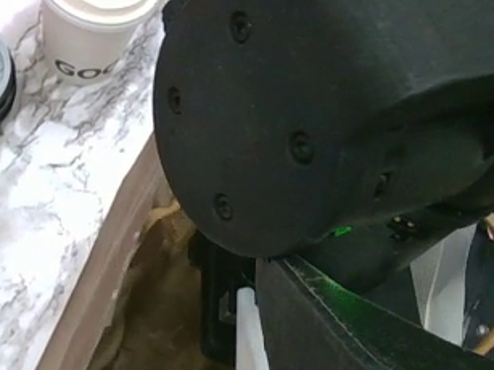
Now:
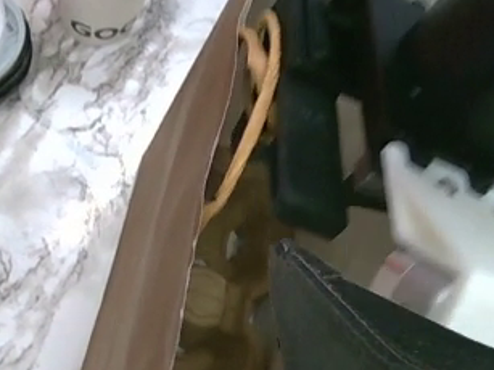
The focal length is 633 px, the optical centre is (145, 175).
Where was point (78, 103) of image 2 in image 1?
[59, 140]
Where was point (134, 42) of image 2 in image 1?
[115, 82]
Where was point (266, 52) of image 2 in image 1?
hidden
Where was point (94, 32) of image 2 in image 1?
[77, 72]
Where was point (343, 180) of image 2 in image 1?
moved
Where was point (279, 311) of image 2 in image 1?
on the gripper
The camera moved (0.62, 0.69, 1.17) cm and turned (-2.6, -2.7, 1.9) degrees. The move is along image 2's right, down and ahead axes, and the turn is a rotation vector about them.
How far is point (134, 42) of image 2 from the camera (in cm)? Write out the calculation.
In image 1: (115, 82)
Lens distortion: small
Corrected for the turn = (115, 82) rotated by (2.6, 2.7, -1.9) degrees = (141, 53)
Shift in y = 53 - 42 = 11 px
Pixels from centre = 53 - 175 = -122 px
Depth = (focal length * move down - pixels from centre * move ahead) / shift = (633 * 0.69 - (-122) * 1.17) / 11 = (436.77 - (-142.74)) / 11 = 579.51 / 11 = 52.7 cm
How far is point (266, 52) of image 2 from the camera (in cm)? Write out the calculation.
In image 1: hidden, so can't triangulate
Estimated depth: about 21.4 cm
